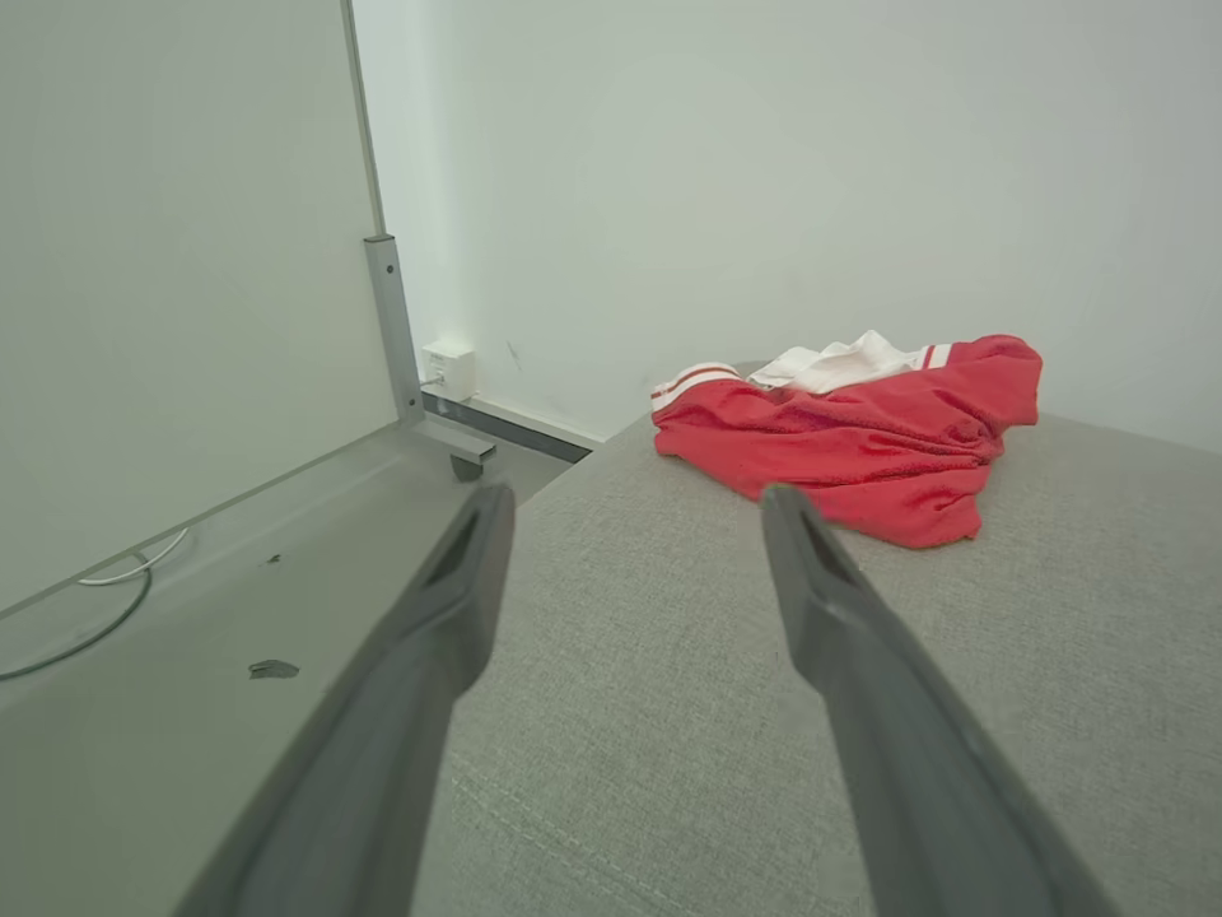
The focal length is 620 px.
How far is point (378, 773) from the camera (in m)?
0.061
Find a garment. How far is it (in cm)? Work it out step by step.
Location: (884, 441)
Edges: (657, 435), (1002, 442)
Size in the image = √((1002 - 657)² + (442 - 435)²) = 345 px
Physical size ≈ 21.7 cm
Depth = focal length · physical size / size in the image = 620 · 21.7 / 345 = 39.0 cm
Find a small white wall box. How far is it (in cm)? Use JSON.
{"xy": [447, 358], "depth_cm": 108.7}
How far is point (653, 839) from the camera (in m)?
0.224
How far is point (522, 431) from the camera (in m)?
1.095
